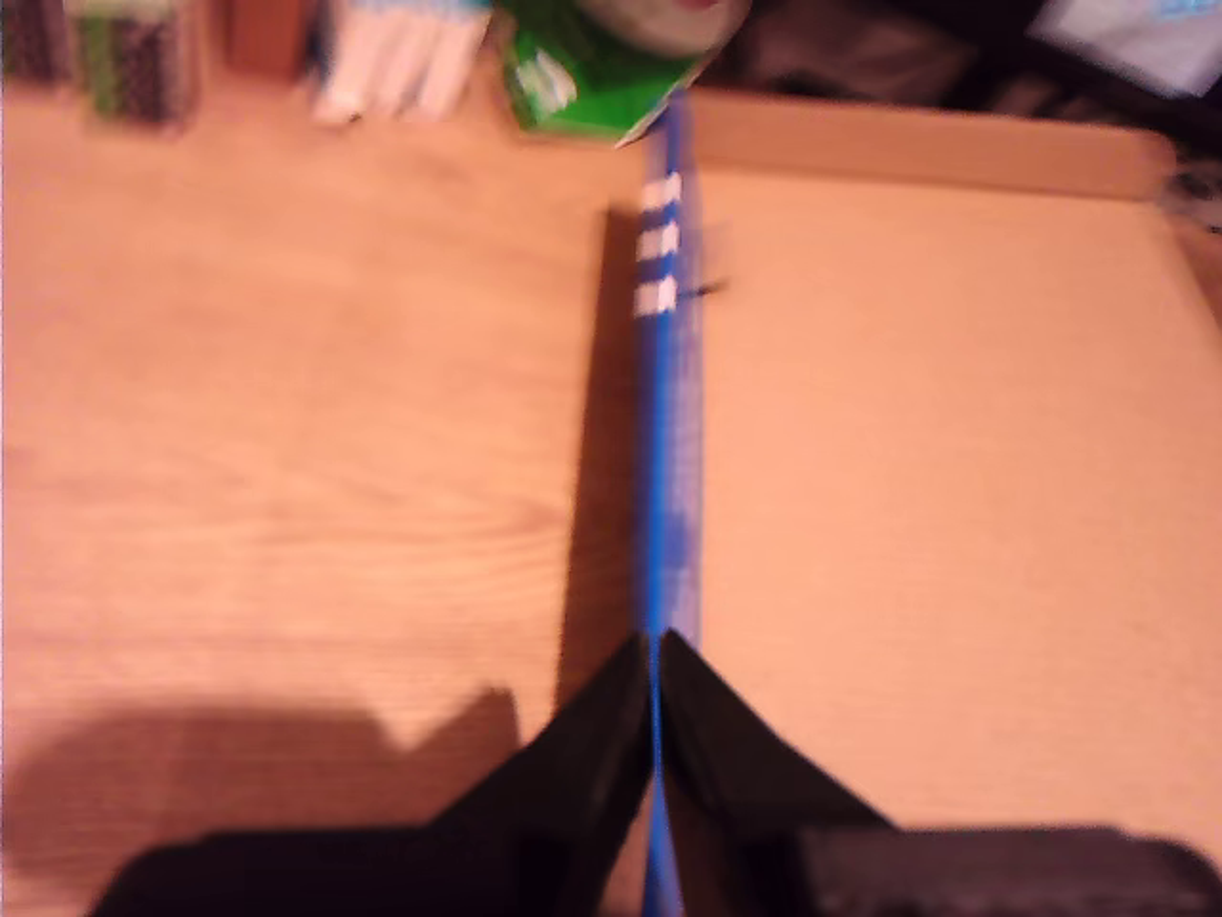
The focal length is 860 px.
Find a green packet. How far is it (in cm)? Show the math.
Location: (575, 81)
Edge pixels: (505, 57), (682, 87)
Apparent size = sqrt((682 - 505)^2 + (87 - 57)^2) = 180 px
Real size ≈ 8.8 cm
Distance = focal length * real size / apparent size = 860 * 8.8 / 180 = 42.0 cm
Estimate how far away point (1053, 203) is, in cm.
34.8
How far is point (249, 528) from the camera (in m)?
0.26
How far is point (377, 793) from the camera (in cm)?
22.8
